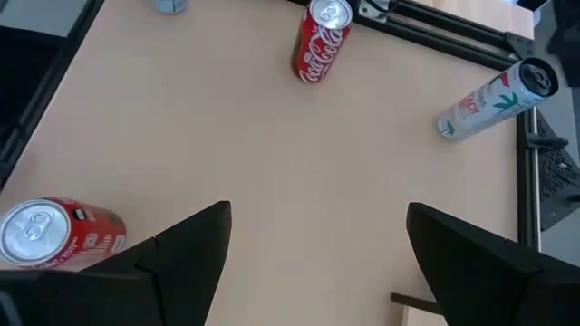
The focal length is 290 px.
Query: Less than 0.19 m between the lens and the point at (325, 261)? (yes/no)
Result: No.
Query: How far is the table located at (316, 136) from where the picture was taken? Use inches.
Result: 17.6
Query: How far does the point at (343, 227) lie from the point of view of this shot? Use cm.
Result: 41.9
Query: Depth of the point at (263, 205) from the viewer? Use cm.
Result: 40.6
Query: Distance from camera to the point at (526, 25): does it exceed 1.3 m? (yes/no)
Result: No.
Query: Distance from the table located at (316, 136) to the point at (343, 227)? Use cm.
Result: 14.2
